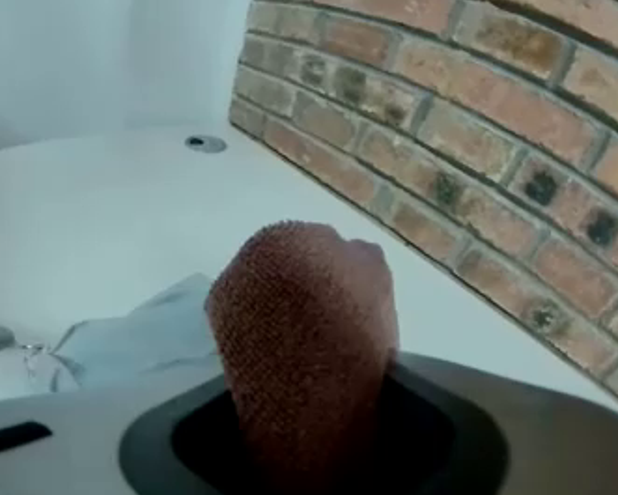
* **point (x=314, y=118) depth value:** 15 in
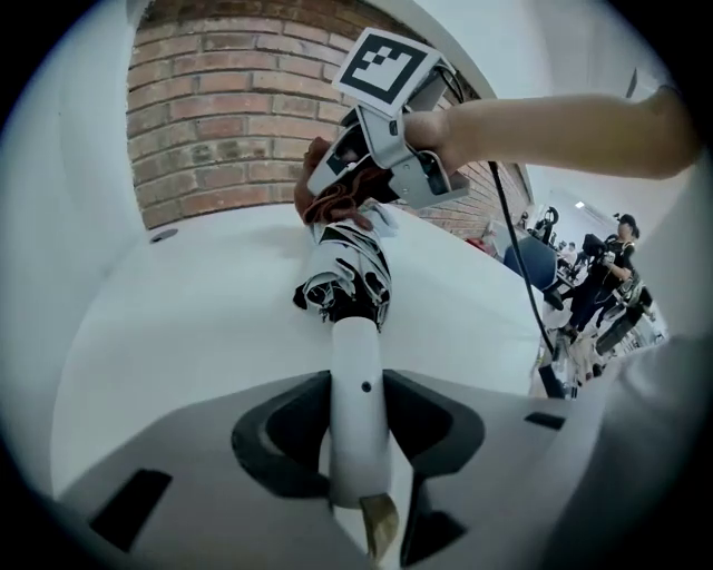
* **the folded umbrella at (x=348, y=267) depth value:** 5 in
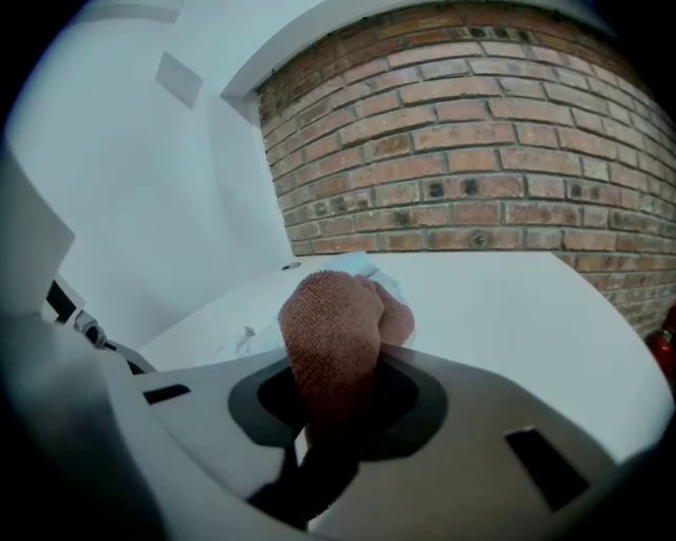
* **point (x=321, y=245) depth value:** 21 in
